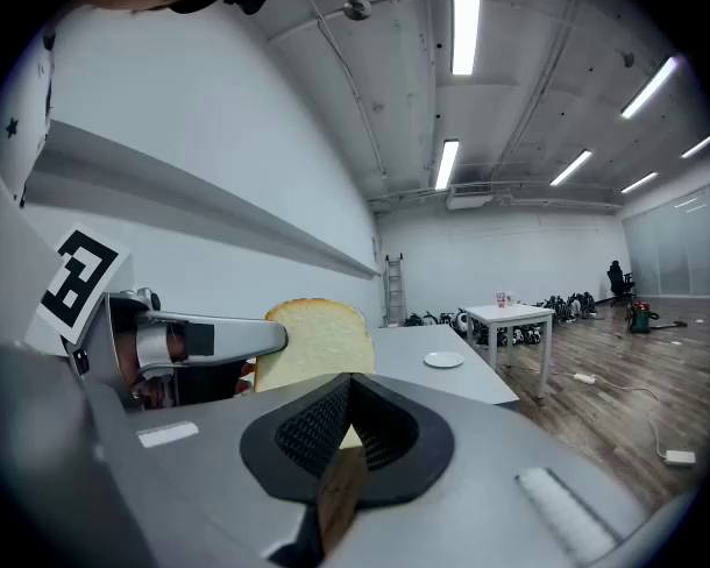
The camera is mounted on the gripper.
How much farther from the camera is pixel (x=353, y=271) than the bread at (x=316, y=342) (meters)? 2.28
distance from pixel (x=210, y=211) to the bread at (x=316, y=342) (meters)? 0.82
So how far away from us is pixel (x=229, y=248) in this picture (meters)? 0.70
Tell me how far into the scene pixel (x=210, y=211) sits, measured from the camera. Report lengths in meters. 0.59
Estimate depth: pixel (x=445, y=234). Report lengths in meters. 3.67
